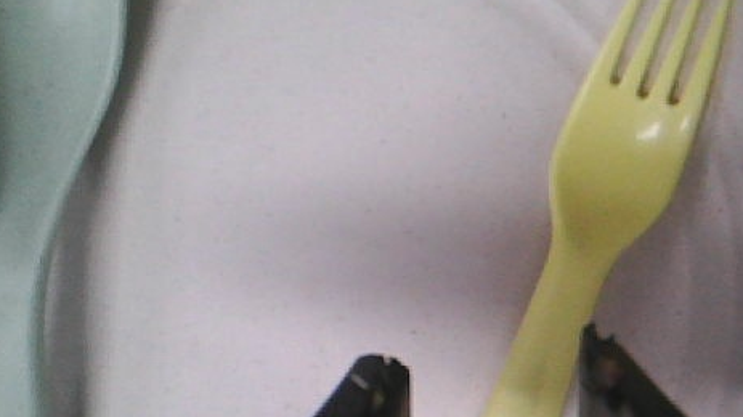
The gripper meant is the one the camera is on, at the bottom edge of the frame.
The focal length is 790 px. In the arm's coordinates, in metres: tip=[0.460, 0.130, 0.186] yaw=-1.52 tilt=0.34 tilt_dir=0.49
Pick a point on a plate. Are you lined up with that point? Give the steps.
Plate: pixel (374, 10)
Spot straight below the gripper: (528, 329)
Gap right in the image ≈ -0.032 m
Gap up in the image ≈ 0.069 m
Image right, in the arm's axes = (cos(yaw), sin(yaw)) = (cos(-1.52), sin(-1.52)) = (0.051, -0.999)
Image up, in the arm's axes = (-sin(yaw), cos(yaw)) = (0.999, 0.051)
Move = gap right · image right + gap up · image up = -0.032 · (0.051, -0.999) + 0.069 · (0.999, 0.051) = (0.067, 0.035) m
Goal = tip + move = (0.460, 0.130) + (0.067, 0.035) = (0.527, 0.165) m
Distance to move = √(0.067² + 0.035²) = 0.076 m
Lined up (within 0.02 m)? 0.076 ≥ 0.02, so no
